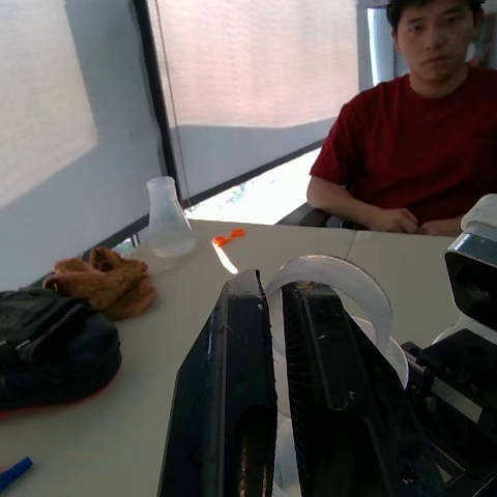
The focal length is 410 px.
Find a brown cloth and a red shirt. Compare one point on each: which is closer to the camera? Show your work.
Brown cloth: pixel (115, 285), depth ≈ 56.9 cm
Red shirt: pixel (403, 149), depth ≈ 100.6 cm
Depths: 56.9 < 100.6
Closer to the camera: brown cloth
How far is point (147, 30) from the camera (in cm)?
98.0
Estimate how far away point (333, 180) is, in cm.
111.4
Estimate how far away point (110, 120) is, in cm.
94.5
